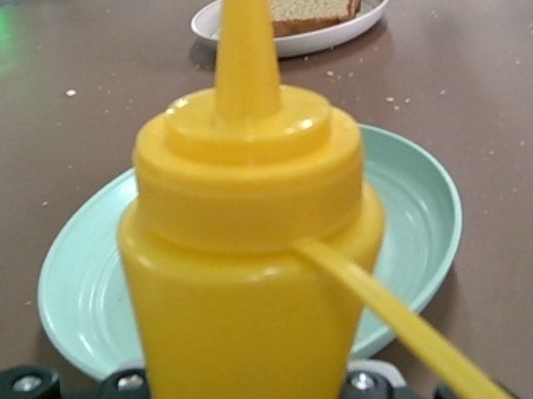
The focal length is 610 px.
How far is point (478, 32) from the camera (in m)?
0.539
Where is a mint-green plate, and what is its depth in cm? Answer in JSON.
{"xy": [85, 314], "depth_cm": 27.1}
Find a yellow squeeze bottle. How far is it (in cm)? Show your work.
Location: (251, 167)
Edges: (138, 196), (380, 242)
Size in pixels = √((380 - 138)² + (242 - 196)²) = 246 px
Real size ≈ 3.7 cm
Distance = focal length · real size / size in pixels = 610 · 3.7 / 246 = 9.2 cm
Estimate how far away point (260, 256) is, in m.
0.086
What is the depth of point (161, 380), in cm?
9.4
